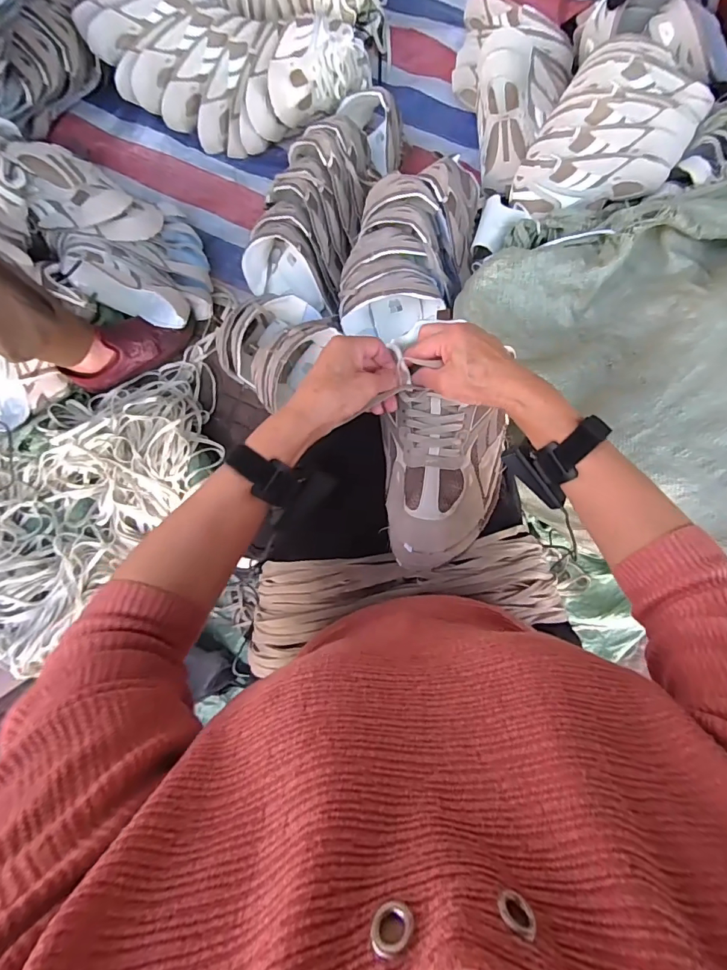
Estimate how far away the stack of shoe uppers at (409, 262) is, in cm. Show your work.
Edge pixels: (430, 165), (389, 342)
Physical size: about 31.6 cm
Size in pixels = sqrt((430 - 389)^2 + (342 - 165)^2) = 182 px
Focal length: about 440 px
Distance from the camera = focal length * physical size / size in pixels = 440 * 31.6 / 182 = 76.4 cm
